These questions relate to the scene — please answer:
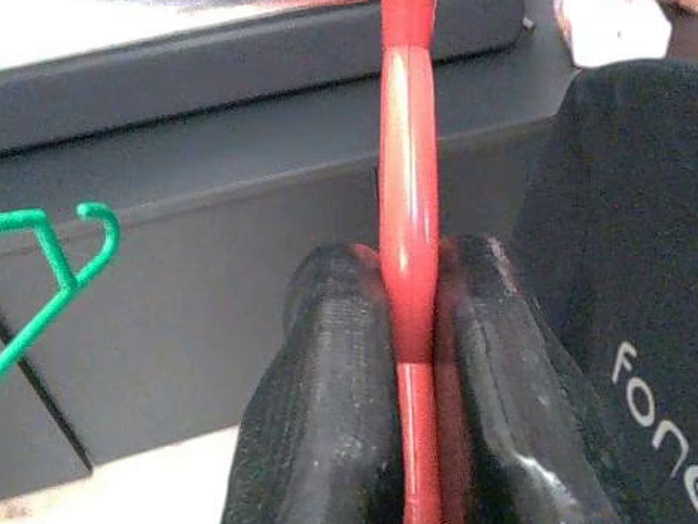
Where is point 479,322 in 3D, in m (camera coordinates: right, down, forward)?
(0.015, 0.007, 0.068)

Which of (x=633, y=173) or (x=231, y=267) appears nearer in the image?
(x=633, y=173)

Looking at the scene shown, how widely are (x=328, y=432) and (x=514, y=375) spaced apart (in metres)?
0.020

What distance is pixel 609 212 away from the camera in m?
0.343

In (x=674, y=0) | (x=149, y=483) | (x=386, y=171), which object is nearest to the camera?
(x=386, y=171)

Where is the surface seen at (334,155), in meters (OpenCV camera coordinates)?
(-0.013, -0.092, 0.523)

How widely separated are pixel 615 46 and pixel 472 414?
0.671m

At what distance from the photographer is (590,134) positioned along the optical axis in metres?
0.348

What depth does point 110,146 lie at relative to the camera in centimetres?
57.8

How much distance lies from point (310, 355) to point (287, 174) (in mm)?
457

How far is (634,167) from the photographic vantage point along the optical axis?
0.313 meters

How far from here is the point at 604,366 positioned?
14.82 inches

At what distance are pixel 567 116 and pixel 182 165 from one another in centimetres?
32.6

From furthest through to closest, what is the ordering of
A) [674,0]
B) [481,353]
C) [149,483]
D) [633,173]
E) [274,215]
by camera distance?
[149,483] > [674,0] > [274,215] > [633,173] > [481,353]

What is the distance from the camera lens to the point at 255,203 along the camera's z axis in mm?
523

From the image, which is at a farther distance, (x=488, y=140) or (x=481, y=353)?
(x=488, y=140)

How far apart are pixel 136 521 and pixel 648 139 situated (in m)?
0.820

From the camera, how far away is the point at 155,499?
87.3 cm

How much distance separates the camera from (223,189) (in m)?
0.506

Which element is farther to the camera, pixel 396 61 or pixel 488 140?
pixel 488 140

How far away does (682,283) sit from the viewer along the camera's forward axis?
0.963 ft

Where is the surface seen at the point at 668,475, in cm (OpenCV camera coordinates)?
(17.3, 11.6, 33.2)
